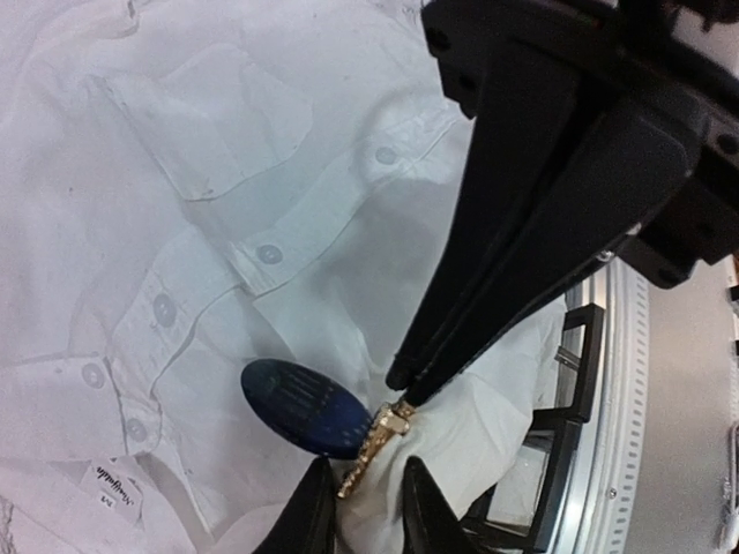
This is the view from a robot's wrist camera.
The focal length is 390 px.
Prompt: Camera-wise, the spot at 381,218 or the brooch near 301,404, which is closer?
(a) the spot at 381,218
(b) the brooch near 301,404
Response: b

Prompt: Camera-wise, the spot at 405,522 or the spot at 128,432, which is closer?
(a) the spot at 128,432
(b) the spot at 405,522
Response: b

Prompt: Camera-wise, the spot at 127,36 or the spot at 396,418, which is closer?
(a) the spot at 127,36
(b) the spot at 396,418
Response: b

